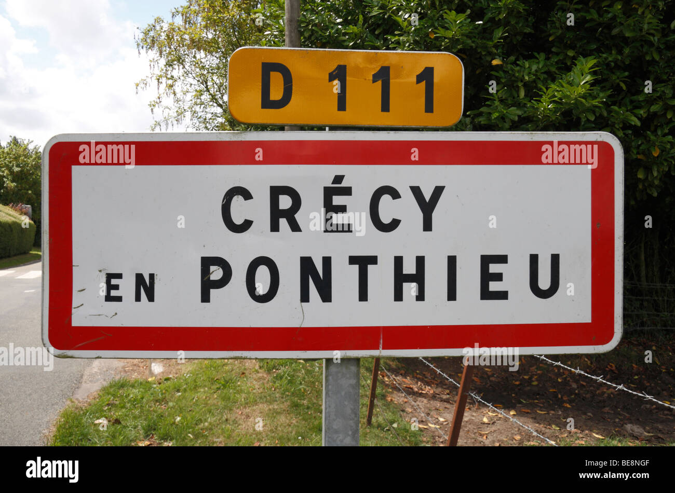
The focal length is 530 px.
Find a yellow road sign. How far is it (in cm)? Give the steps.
Pixel: (345, 86)
Opposite edges: (229, 84), (462, 90)
Size in the image = sqrt((462 - 229)^2 + (90 - 84)^2) = 233 px
Physical size: about 60.5 cm
Distance = focal length * physical size / size in the image = 530 * 60.5 / 233 = 137.6 cm
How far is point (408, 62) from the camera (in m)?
1.387
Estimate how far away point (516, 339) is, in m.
1.370
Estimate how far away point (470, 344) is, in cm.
136.3
